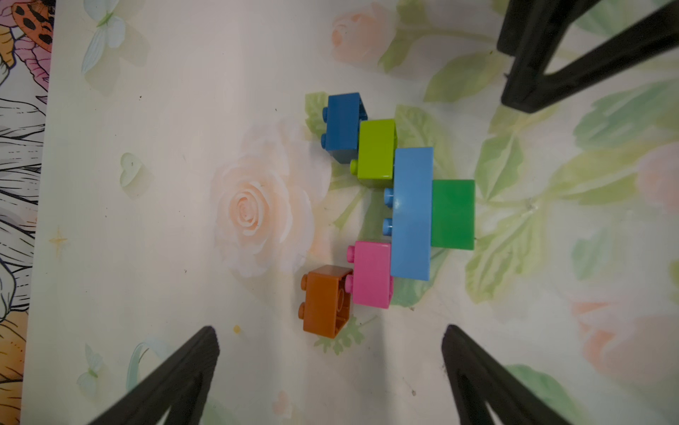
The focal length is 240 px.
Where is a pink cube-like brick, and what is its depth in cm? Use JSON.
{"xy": [369, 285], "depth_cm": 13.1}
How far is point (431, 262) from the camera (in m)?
0.149
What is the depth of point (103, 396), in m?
0.240
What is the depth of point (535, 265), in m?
0.132
